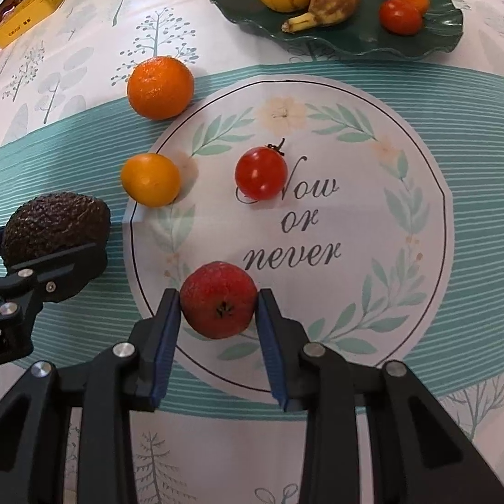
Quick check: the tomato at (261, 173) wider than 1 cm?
Yes
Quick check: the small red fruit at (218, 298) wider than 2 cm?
Yes
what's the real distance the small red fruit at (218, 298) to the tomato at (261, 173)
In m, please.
0.066 m
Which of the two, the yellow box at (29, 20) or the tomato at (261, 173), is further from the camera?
The yellow box
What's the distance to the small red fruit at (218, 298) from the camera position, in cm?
11.0 cm
